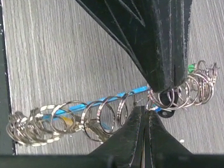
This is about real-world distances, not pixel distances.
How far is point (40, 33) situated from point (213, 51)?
22.1 cm

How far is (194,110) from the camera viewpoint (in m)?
0.31

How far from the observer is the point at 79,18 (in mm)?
307

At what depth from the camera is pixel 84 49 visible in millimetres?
303

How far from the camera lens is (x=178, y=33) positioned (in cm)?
11.6

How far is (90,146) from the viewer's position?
290 mm

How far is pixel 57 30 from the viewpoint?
0.30 meters

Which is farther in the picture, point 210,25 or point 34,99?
point 210,25

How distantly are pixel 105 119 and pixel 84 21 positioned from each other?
11.9 cm

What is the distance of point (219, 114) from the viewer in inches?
12.37

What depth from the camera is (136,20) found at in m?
0.12

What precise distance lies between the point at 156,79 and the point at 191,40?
0.717 feet

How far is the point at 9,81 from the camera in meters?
0.29

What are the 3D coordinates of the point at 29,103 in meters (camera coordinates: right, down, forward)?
(-0.089, 0.021, 0.287)

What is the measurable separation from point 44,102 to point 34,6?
0.11 m

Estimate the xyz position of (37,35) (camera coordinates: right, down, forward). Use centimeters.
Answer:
(-8.3, -5.5, 29.8)

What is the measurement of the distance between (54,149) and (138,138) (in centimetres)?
20.8

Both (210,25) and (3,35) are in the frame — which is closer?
(3,35)

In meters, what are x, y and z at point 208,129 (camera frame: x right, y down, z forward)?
(0.125, 0.059, 0.310)

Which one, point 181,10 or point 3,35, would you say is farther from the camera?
point 3,35

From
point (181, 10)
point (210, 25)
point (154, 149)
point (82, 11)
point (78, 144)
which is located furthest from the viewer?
point (210, 25)

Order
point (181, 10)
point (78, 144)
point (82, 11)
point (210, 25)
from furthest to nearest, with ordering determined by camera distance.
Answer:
point (210, 25) → point (82, 11) → point (78, 144) → point (181, 10)

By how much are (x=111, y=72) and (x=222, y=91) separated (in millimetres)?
151
